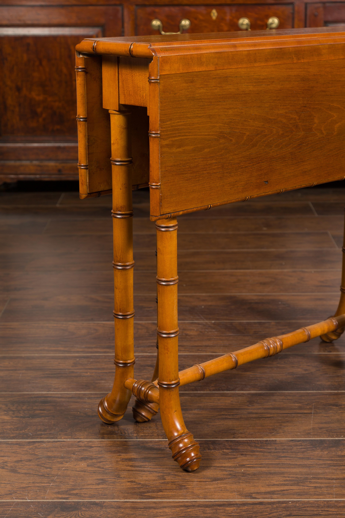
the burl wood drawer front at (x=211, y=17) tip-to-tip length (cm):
46.2
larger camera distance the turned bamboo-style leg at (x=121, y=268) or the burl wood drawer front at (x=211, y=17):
burl wood drawer front
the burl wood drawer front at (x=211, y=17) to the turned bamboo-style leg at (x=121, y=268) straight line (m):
1.306
